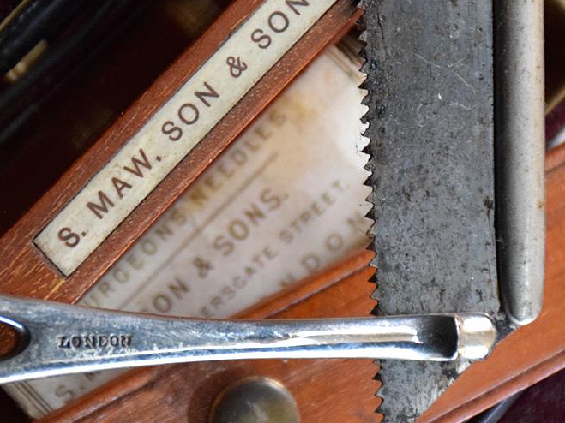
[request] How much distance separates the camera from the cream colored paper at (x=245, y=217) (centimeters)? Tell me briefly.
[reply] The cream colored paper at (x=245, y=217) sits 17.4 cm from the camera.
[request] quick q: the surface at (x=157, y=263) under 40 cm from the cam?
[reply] Yes
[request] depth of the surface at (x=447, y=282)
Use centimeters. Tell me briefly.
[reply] The depth of the surface at (x=447, y=282) is 16.6 cm.
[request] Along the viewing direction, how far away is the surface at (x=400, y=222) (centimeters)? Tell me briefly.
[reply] In camera coordinates, the surface at (x=400, y=222) has a depth of 16.7 cm.
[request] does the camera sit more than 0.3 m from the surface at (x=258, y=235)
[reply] No
